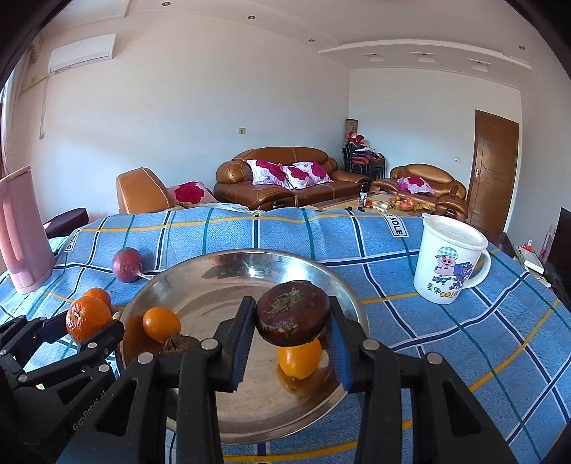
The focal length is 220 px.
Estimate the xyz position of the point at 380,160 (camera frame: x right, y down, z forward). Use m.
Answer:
(1.715, -1.566, 3.573)

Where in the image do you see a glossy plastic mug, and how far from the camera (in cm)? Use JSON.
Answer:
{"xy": [450, 264], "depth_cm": 20.8}

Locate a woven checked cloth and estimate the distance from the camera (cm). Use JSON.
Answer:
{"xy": [445, 342], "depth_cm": 17.7}

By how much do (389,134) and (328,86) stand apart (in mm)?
1458

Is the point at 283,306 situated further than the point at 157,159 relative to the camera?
No

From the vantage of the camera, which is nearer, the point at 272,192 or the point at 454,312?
the point at 454,312

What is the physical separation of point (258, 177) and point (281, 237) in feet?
7.024

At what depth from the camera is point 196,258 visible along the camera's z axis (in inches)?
10.37

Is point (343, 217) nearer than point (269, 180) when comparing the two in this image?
Yes

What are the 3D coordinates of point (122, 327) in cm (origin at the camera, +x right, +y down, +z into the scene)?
(-13.3, 6.5, 13.1)

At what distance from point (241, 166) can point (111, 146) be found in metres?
1.532

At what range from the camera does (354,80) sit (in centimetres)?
347.2

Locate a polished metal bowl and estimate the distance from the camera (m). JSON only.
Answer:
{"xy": [350, 296], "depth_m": 0.203}

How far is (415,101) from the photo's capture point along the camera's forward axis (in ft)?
9.392

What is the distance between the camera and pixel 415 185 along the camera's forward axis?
2.731m

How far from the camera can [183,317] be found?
21.9 centimetres

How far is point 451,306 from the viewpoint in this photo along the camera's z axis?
22.9 cm

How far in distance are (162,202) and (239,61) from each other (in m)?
2.412

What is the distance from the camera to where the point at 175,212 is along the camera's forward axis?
0.336 metres

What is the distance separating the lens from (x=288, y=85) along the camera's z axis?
107.31 inches
